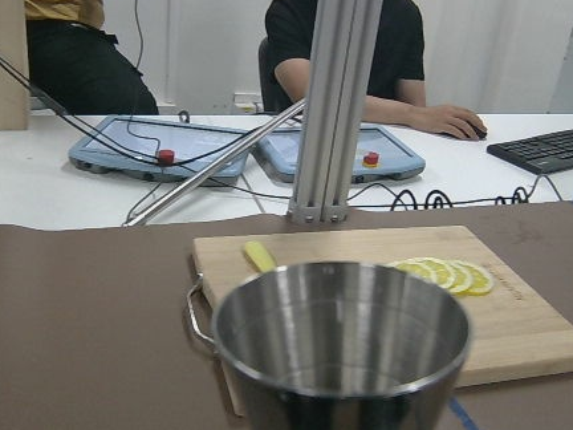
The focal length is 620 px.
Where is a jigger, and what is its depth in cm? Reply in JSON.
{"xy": [342, 353], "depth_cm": 14.8}
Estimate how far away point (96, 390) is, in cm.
46.3
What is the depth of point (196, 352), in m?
0.51
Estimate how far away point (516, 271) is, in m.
0.69
